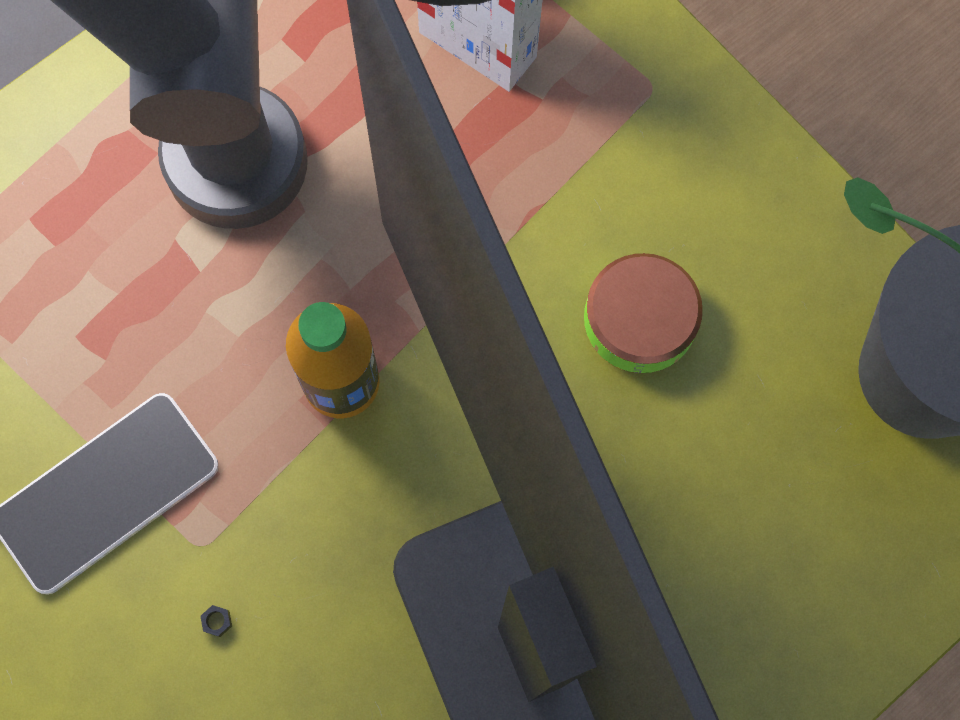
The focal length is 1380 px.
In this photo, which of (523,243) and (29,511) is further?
(523,243)

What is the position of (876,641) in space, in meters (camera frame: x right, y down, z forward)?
(0.282, 0.200, 0.983)

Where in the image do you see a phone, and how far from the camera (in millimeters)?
[104,493], 997 millimeters

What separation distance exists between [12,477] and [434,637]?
330mm

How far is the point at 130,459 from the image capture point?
1004 mm

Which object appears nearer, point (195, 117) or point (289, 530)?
point (195, 117)

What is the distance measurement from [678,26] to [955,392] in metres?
0.388

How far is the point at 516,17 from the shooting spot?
987 mm

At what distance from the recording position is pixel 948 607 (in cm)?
99.0

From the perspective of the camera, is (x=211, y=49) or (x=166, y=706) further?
(x=166, y=706)

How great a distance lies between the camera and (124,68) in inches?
43.20

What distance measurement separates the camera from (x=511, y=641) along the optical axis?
0.879 m

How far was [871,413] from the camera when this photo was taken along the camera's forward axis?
1028mm

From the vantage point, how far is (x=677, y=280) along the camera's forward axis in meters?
1.017

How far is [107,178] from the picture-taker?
107.1 centimetres

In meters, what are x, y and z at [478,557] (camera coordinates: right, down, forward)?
(-0.001, 0.141, 0.986)

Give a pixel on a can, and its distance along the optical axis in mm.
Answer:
[642,313], 1010 mm

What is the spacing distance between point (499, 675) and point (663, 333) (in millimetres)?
271

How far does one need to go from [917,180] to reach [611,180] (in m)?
1.082
